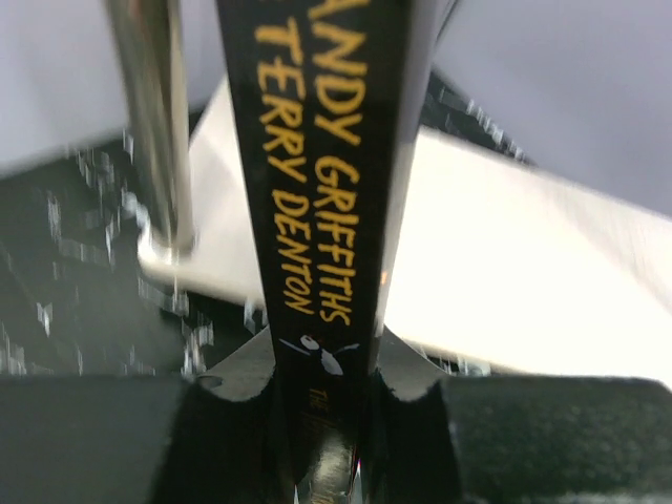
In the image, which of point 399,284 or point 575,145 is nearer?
point 399,284

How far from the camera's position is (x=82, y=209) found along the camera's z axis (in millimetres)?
324

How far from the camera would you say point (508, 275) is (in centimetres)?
32.0

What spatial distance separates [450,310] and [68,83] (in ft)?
1.071

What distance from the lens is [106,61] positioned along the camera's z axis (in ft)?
1.003

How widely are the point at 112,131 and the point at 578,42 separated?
47.7 cm

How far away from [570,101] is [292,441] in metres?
0.513

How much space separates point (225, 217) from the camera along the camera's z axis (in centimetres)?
28.0

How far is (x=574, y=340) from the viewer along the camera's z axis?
0.307 metres

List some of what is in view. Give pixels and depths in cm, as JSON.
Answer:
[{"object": "blue-yellow book", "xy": [316, 158], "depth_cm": 4.8}]

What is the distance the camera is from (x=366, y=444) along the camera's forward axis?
89 millimetres

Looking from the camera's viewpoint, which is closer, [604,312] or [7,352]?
[7,352]

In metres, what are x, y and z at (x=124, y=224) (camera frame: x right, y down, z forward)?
(-0.171, -0.026, 0.327)

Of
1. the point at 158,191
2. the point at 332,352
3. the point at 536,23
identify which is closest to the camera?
the point at 332,352

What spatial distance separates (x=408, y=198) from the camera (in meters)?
0.331

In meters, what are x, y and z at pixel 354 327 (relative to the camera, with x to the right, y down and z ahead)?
(0.003, 0.011, 0.065)

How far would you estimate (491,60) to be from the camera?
510mm

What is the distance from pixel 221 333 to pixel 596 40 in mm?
467
